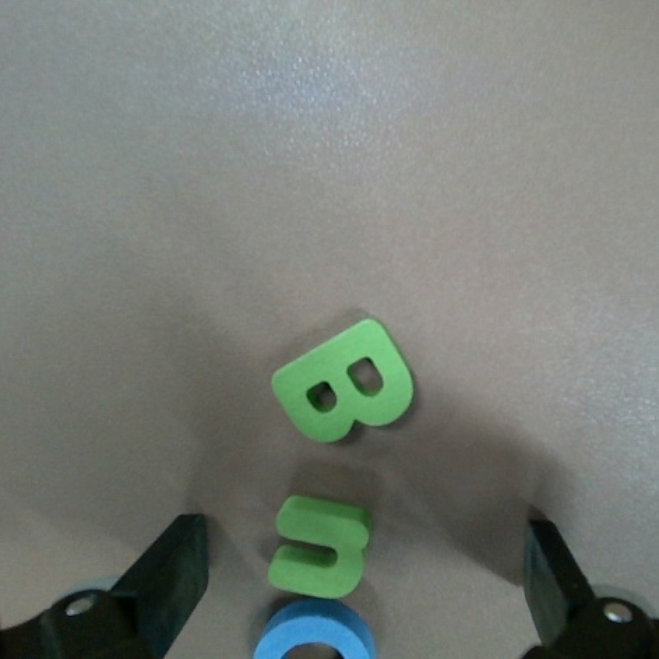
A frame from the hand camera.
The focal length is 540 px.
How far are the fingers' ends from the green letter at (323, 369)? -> Measured at the fingertips, my distance to the green letter at (323, 369) is 6.6cm.
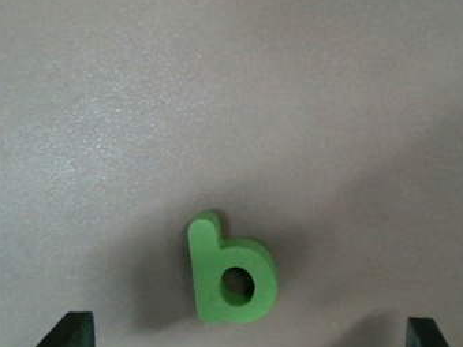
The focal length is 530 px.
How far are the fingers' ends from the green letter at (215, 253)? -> Measured at the fingertips, my distance to the green letter at (215, 253) is 3.4cm.
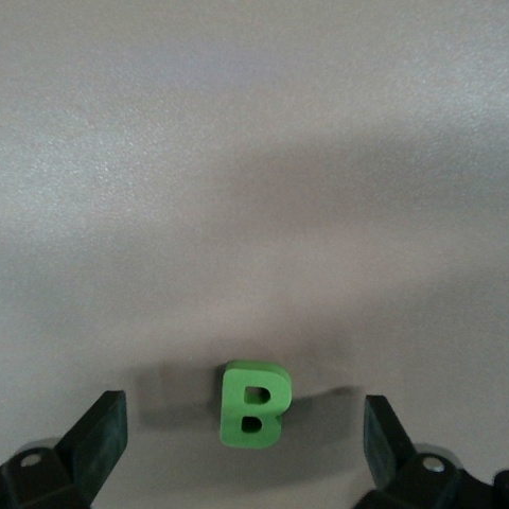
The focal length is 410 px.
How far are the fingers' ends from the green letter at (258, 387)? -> Measured at the fingertips, my distance to the green letter at (258, 387) is 1.9cm.
